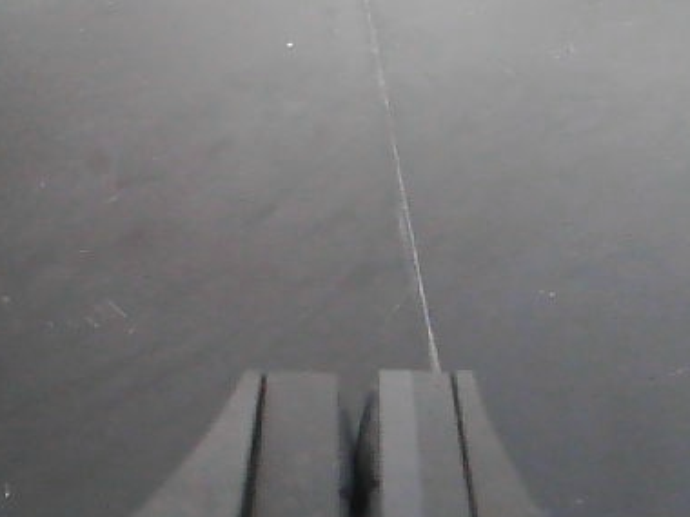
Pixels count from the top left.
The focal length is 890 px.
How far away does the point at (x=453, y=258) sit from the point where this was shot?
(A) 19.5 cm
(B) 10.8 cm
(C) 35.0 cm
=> C
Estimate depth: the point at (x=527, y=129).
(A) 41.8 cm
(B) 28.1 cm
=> A
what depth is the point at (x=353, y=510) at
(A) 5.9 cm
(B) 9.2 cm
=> B
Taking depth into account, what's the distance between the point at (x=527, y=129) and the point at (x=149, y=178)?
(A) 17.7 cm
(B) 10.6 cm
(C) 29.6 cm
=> A
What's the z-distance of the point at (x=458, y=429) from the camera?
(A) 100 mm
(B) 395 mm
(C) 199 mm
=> A
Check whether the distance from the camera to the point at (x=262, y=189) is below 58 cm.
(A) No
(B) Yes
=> B
